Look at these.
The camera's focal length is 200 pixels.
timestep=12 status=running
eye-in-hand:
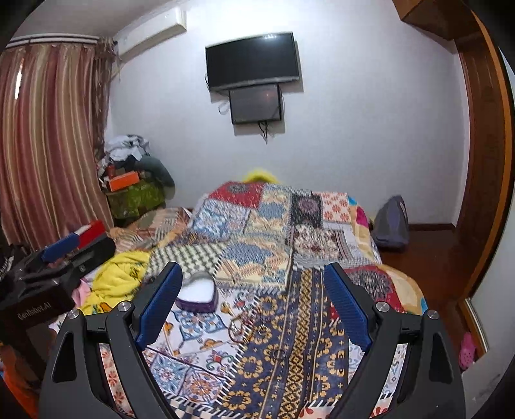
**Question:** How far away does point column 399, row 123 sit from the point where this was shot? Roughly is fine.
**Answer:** 1.2 m

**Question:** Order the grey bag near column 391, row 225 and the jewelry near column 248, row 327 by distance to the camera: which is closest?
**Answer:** The jewelry

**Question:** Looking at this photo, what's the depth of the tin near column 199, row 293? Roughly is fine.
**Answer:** 0.4 m

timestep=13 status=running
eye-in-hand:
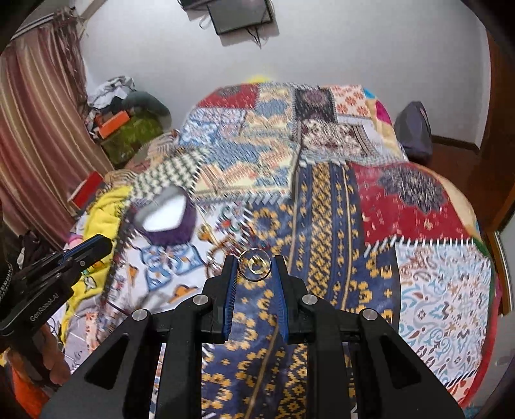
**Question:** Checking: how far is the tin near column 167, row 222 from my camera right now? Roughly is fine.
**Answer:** 0.3 m

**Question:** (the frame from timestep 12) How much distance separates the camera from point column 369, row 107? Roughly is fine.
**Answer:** 1.2 m

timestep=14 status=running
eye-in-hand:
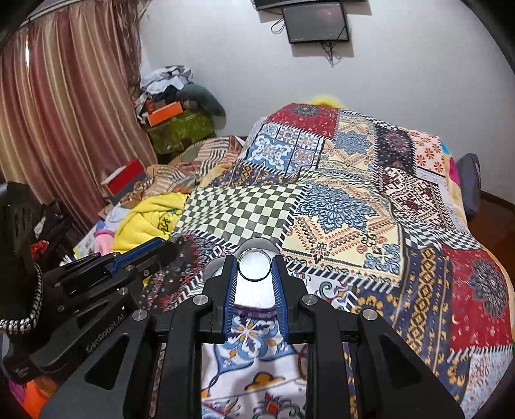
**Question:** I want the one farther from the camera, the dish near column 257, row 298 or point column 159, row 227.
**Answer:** Point column 159, row 227

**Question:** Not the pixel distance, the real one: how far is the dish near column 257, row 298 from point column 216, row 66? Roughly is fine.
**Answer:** 1.7 m

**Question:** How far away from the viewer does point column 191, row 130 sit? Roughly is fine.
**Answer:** 1.5 m

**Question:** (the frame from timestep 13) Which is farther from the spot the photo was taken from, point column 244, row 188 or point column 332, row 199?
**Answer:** Point column 244, row 188

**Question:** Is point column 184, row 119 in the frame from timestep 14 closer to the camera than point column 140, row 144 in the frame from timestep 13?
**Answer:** Nope

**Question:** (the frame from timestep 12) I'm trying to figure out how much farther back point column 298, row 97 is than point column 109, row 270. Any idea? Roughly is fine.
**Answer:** 0.8 m

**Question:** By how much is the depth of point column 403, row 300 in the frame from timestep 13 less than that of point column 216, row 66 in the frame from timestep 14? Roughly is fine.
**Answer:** 1.2 m

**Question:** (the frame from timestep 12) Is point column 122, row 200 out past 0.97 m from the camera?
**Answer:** Yep

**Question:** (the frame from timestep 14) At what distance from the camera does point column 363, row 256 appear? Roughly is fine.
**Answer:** 0.2 m

